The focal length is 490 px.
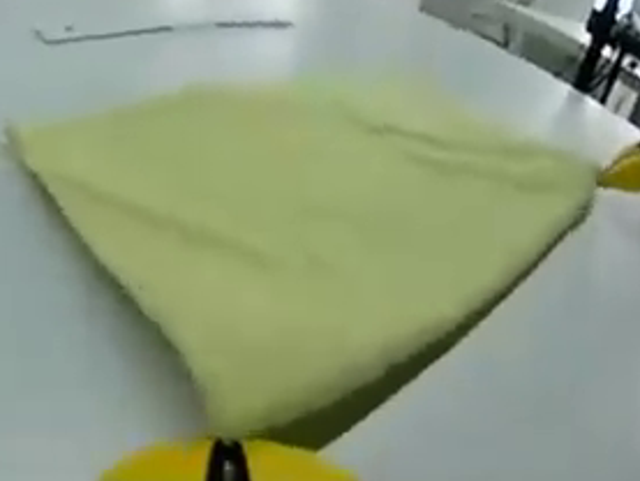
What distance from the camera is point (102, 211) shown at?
189 mm

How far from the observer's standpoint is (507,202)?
0.30 m

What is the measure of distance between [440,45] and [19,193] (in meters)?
0.62

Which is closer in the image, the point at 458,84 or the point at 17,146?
the point at 17,146

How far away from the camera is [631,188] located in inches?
12.87

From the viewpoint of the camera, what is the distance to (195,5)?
527 millimetres

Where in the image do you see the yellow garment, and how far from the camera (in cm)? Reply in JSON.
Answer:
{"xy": [306, 225], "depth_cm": 22.1}

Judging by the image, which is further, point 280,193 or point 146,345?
point 280,193

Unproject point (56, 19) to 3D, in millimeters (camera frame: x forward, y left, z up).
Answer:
(408, 259, 229)

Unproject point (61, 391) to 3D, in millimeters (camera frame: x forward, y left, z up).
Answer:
(130, 78, -48)

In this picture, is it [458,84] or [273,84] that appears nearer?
[273,84]

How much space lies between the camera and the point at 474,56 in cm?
66.3

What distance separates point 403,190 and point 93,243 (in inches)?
6.63

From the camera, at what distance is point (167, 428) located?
133 mm

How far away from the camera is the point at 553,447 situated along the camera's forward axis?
0.534 ft

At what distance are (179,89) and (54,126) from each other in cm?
10.5

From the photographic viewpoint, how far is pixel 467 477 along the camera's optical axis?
145mm

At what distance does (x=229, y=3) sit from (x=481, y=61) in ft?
1.19
